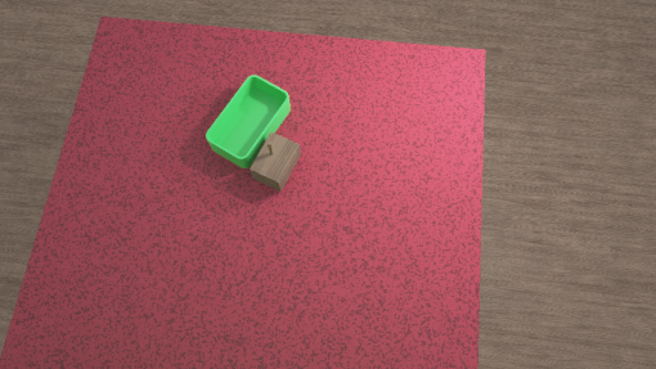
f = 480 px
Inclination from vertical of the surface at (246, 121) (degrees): 90
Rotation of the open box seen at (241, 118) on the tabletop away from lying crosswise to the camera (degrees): 58
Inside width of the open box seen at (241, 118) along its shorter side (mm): 97
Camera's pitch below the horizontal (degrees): 70
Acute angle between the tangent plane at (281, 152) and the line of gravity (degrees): 89
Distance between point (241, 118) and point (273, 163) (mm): 162
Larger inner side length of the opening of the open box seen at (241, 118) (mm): 176
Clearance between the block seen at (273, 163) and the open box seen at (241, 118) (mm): 11
